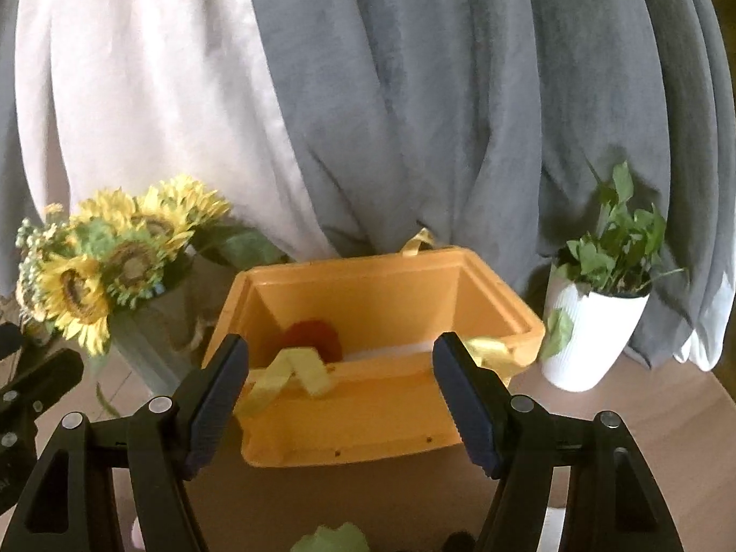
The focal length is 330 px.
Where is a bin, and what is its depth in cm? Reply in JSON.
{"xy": [368, 417], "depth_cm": 26.4}
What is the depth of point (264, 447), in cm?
27.5
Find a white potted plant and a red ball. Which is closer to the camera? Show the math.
White potted plant: pixel (593, 342), depth ≈ 27.4 cm
Red ball: pixel (312, 336), depth ≈ 37.6 cm
Comparison: 27.4 < 37.6
Answer: white potted plant
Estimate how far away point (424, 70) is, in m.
0.329
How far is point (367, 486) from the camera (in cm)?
25.7
